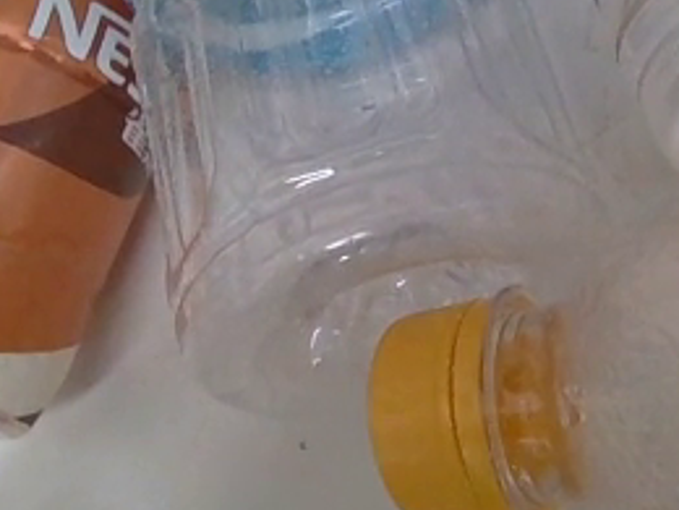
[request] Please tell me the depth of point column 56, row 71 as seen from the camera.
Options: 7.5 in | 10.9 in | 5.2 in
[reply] 7.5 in
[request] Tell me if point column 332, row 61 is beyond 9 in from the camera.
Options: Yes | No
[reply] No
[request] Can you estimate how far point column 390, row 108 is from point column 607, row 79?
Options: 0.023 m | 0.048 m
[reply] 0.048 m
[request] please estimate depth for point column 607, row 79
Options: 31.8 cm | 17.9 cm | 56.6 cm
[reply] 17.9 cm
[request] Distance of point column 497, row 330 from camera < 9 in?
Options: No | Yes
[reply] Yes
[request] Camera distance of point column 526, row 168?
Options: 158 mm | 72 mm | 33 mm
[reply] 158 mm
